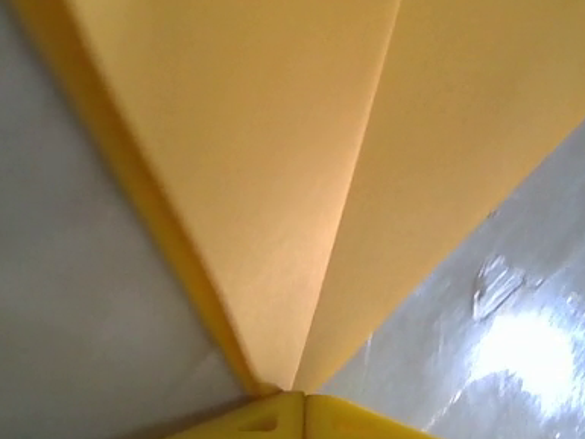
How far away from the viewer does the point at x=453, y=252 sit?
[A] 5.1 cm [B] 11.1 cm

B

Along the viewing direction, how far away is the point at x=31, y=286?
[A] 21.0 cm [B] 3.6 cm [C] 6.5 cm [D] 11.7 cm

C

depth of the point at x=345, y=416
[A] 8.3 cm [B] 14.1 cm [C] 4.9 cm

A

